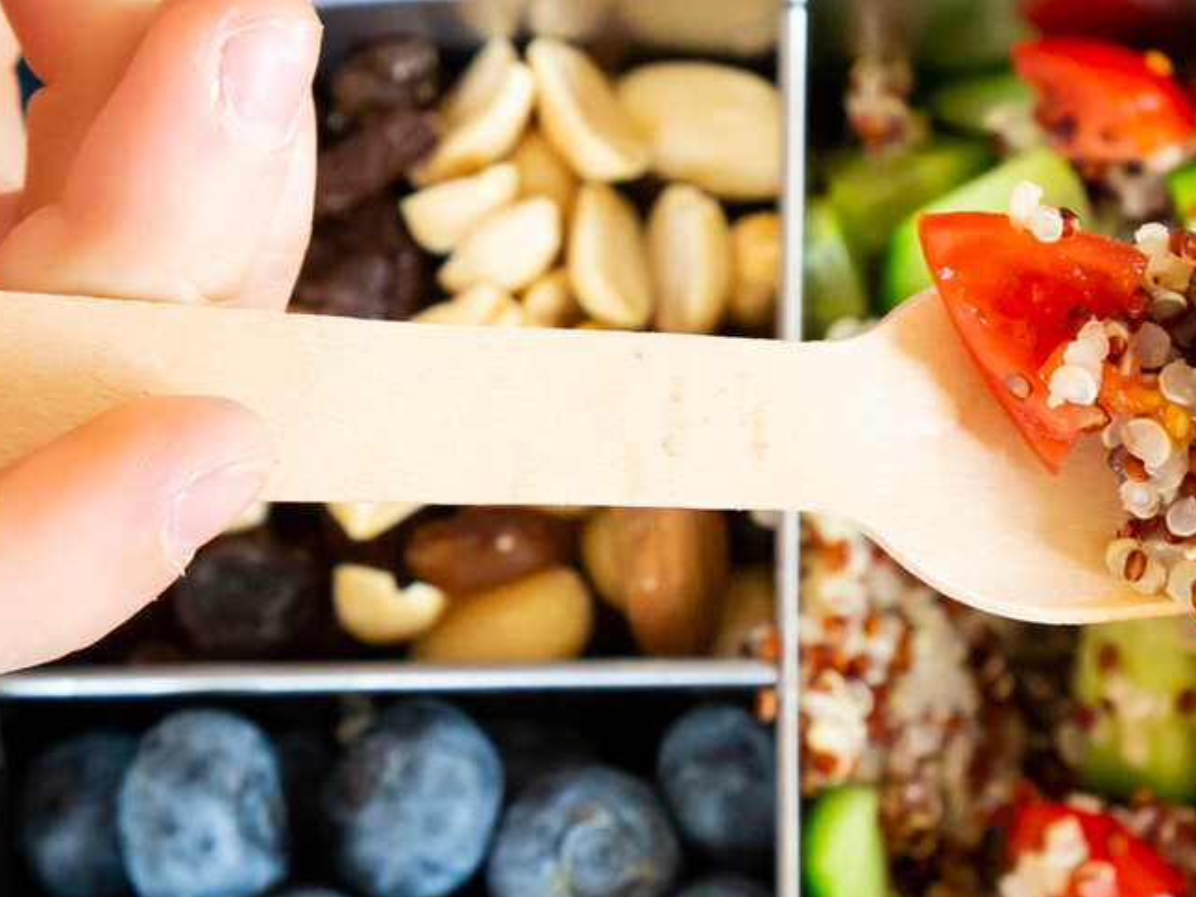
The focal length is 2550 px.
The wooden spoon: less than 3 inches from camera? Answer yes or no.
no
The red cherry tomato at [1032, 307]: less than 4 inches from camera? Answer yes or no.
no
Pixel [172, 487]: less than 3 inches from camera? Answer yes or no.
no
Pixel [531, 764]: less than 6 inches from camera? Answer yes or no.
no
